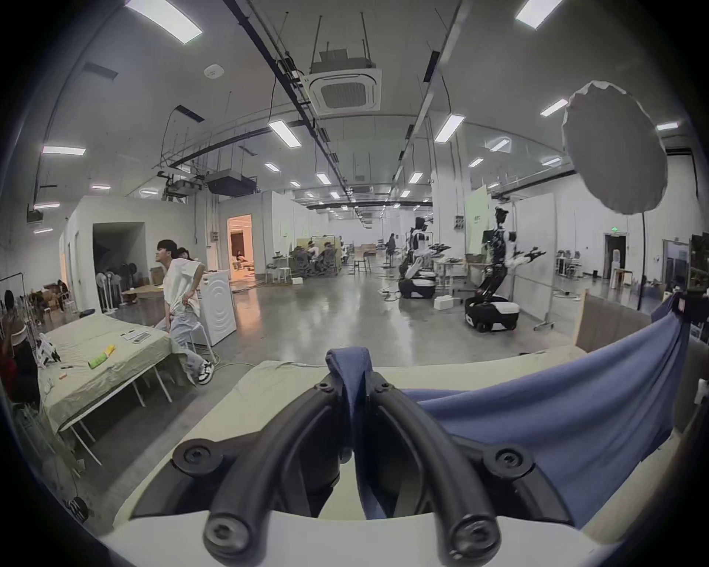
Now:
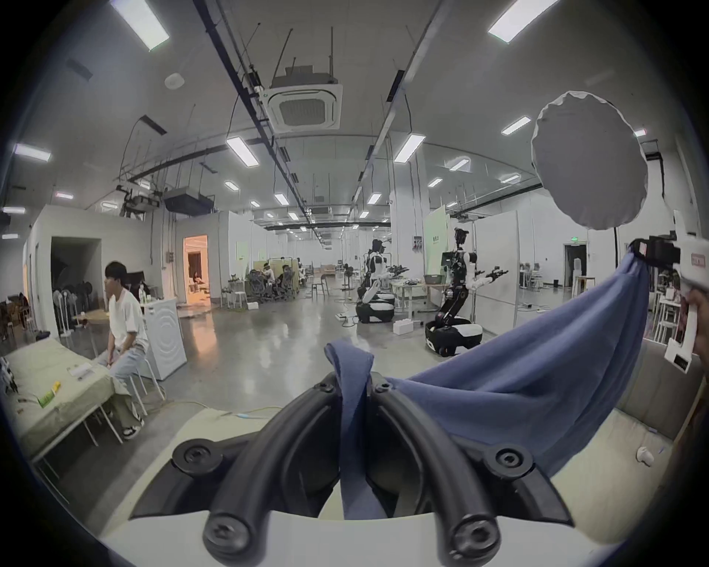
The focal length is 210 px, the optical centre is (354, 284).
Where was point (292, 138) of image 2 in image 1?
[331, 119]
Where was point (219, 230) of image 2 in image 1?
[263, 209]
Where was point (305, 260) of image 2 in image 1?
[346, 238]
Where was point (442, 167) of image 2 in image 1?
[483, 147]
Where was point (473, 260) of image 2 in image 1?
[512, 239]
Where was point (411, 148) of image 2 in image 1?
[451, 128]
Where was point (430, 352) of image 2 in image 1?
[469, 327]
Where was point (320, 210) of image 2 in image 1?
[362, 189]
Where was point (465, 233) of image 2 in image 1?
[506, 212]
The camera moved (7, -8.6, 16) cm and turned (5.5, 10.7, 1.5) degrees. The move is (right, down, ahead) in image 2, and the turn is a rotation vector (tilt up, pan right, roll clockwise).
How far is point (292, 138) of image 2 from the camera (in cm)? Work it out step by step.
Match in image 1: (331, 119)
Lens distortion: too large to triangulate
Estimated depth ≈ 540.2 cm
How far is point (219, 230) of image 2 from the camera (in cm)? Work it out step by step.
Match in image 1: (263, 209)
Lens distortion: too large to triangulate
Estimated depth ≈ 583.7 cm
